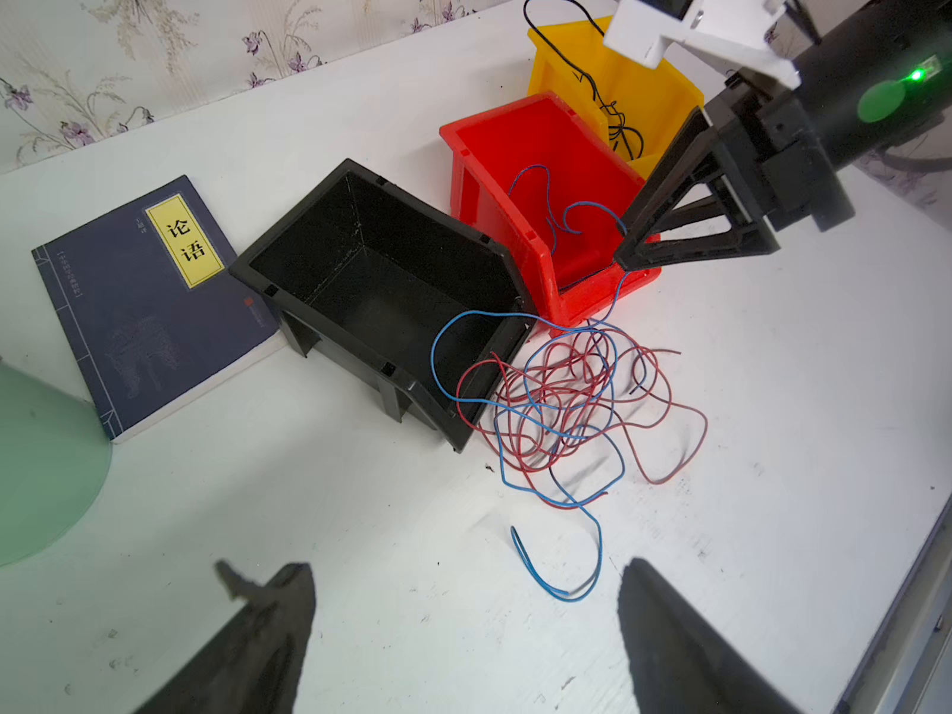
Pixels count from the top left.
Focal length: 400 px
[request] If the gripper swept sideways toward the dark blue book at <163, 323>, which of its sides, left or right, would the gripper reach first, as seen from the camera?
[A] left
[B] right
[reply] B
[request] From the camera's view, which way should the gripper move to reach the yellow label at <187, 244>: right or left?
[A] left
[B] right
[reply] A
